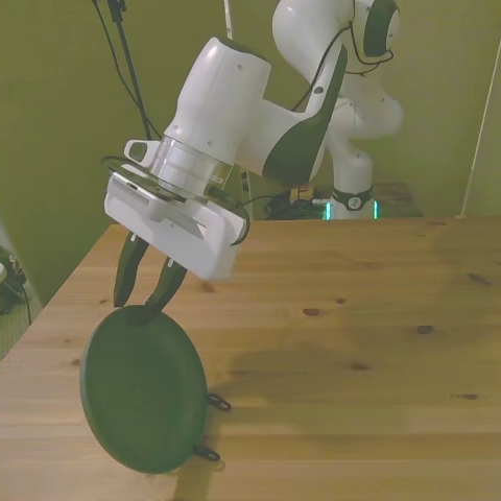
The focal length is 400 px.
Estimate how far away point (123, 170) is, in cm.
49.5
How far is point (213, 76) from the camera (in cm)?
42.0
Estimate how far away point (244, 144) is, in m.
0.511
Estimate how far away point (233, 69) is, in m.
0.420
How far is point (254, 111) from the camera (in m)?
0.452
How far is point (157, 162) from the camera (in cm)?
44.6
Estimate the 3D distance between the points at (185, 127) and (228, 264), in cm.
15.4
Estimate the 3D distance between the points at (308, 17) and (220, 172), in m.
0.298
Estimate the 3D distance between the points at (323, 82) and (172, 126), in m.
0.232
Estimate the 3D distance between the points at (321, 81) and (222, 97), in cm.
19.5
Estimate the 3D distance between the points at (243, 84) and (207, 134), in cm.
6.5
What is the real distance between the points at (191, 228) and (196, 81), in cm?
15.5
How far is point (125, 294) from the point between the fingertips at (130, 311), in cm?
2.8
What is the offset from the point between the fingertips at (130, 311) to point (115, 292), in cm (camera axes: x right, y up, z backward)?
-1.9, 2.4, 0.1
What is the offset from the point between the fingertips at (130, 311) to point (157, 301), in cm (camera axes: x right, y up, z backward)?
4.3, 1.7, 3.2
